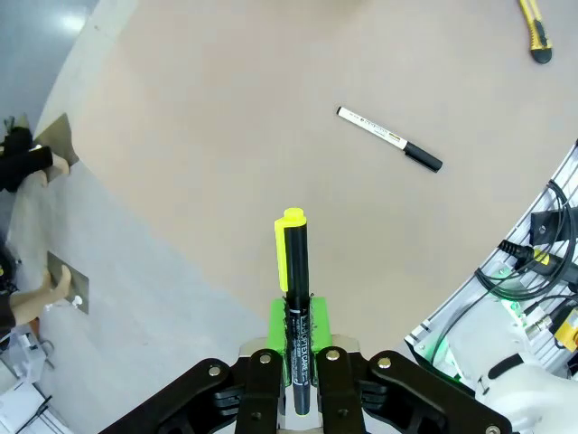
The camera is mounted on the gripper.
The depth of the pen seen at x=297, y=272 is 0.13 meters.
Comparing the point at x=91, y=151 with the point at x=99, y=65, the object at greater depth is the point at x=99, y=65.
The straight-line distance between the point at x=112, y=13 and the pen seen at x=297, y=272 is 1.73 meters.
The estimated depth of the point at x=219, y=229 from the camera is 0.43 meters.
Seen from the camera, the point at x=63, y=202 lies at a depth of 1.53 meters.
